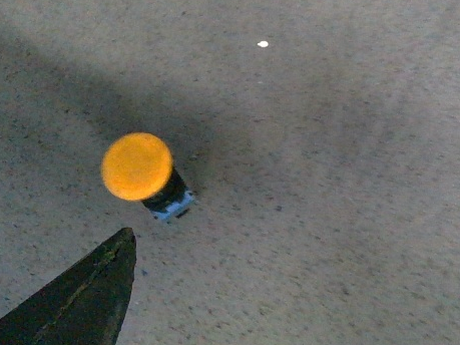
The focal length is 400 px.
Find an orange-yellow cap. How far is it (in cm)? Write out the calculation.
Position in the image: (138, 161)
Edge pixels: (101, 166), (171, 166)
Apparent span = 171 - 101 = 70 px
True span ≈ 3.8 cm
Depth = focal length · true span / apparent span = 400 · 3.8 / 70 = 21.7 cm
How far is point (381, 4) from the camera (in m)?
0.331
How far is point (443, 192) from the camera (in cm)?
27.2
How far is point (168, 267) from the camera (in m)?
0.263
